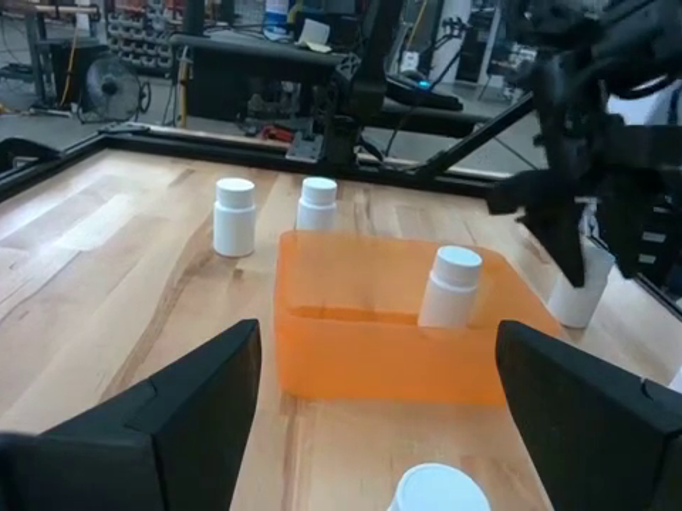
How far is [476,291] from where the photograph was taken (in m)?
0.358

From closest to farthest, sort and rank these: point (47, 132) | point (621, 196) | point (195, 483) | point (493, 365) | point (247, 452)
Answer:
point (195, 483) < point (247, 452) < point (493, 365) < point (621, 196) < point (47, 132)

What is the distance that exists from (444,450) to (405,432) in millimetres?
25

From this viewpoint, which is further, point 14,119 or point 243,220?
point 14,119

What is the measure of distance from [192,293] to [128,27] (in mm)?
3408

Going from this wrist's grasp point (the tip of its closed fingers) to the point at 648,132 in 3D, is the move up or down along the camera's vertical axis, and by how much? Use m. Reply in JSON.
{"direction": "up", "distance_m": 0.111}

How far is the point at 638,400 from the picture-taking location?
6.7 centimetres

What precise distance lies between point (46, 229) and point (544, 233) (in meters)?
0.459

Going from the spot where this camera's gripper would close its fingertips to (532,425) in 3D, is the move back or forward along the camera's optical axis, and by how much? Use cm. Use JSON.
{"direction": "back", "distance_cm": 2.0}

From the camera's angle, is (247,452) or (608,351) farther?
(608,351)

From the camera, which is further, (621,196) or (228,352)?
(621,196)

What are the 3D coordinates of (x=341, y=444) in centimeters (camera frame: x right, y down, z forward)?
(0.0, 11.1, 26.9)

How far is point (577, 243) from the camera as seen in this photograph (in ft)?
1.192

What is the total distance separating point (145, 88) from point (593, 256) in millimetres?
3389

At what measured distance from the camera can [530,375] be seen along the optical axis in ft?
0.296

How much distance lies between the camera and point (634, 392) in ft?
0.228

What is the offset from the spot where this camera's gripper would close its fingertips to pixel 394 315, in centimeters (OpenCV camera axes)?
(3.6, 3.2, 28.8)

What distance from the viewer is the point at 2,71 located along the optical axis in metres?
3.253

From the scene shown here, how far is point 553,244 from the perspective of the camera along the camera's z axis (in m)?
0.367

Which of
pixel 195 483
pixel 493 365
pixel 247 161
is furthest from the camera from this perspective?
pixel 247 161

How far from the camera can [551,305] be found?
1.422 feet

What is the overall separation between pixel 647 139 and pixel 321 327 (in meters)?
0.277

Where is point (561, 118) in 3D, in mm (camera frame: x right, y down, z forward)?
(165, -103, 344)

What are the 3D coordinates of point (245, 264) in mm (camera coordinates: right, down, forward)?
(-90, 9, 433)

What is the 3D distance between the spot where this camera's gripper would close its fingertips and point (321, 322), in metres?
0.163

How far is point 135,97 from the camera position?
122.38 inches

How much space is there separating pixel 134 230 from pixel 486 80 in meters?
2.955
